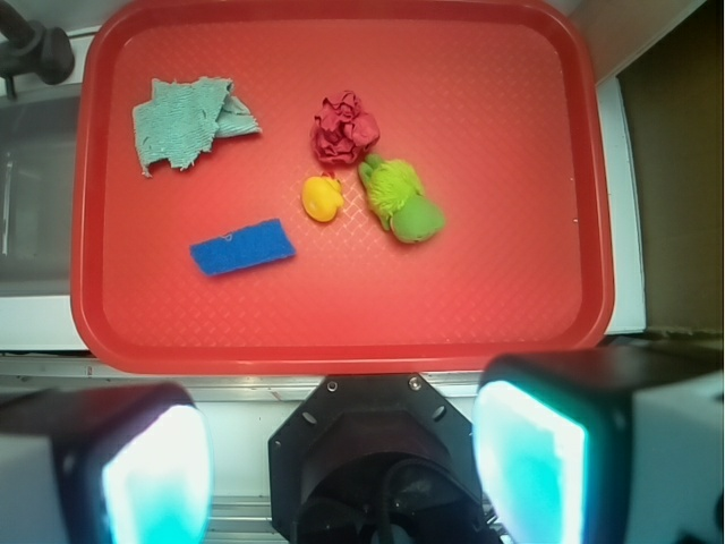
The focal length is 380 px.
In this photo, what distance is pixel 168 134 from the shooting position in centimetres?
27.6

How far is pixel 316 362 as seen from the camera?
0.890 ft

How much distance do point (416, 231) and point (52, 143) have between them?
1.015 ft

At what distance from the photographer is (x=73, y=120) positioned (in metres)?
0.295

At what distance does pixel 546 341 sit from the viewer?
28.5 centimetres

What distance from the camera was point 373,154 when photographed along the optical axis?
0.275m

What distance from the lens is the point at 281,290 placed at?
0.283 metres

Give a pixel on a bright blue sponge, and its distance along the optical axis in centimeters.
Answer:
[241,247], 26.8 centimeters

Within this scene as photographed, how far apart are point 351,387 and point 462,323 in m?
0.097

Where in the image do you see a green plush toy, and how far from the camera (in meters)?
[400, 202], 0.259 meters

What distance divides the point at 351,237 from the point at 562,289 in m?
0.171

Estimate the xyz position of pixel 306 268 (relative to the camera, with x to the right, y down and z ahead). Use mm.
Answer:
(-29, -7, 284)

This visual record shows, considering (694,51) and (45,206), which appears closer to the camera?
(694,51)

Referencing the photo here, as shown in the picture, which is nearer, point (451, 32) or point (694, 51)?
point (694, 51)

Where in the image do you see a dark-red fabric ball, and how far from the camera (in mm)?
[343, 128], 263 mm

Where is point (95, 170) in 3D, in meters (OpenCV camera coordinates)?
(-0.192, -0.083, 0.277)

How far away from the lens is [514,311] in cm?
28.7

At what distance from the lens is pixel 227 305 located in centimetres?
28.2

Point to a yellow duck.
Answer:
(322,198)

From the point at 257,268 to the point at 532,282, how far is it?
8.41 inches
